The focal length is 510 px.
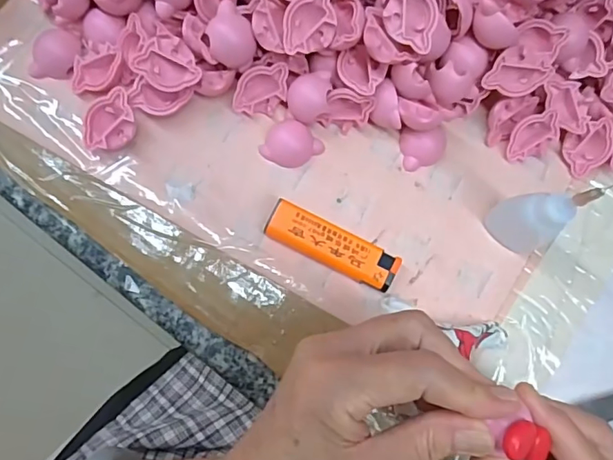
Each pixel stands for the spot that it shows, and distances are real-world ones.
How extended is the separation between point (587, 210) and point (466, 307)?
10.4 centimetres

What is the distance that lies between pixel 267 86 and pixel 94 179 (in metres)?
0.12

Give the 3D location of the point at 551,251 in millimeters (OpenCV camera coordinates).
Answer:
(156, 14, 318)

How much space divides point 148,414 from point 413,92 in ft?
0.91

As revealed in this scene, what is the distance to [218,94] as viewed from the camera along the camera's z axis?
1.009ft

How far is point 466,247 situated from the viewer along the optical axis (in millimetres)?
314

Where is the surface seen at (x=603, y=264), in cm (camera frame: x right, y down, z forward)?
(18.9, 2.2, 31.7)

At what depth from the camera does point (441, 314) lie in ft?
1.00

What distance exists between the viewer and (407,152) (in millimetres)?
320

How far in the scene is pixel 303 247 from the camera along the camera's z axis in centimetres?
29.8

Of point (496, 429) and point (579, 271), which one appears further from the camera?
point (579, 271)

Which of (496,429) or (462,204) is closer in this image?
(496,429)

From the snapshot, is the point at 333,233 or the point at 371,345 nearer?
the point at 371,345

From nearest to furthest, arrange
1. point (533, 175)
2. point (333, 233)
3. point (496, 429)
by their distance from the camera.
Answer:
point (496, 429), point (333, 233), point (533, 175)

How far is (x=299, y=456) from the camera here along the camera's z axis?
0.621 ft

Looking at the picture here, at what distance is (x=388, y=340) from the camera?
0.715ft

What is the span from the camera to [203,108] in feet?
1.05

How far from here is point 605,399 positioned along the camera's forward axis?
0.30 meters

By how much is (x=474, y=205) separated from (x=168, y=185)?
0.19 meters

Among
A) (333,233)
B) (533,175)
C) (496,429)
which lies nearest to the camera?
(496,429)

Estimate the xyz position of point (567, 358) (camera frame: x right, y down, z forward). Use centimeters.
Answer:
(16.1, 7.9, 30.5)

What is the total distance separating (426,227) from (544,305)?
8.8cm

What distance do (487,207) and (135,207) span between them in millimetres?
216
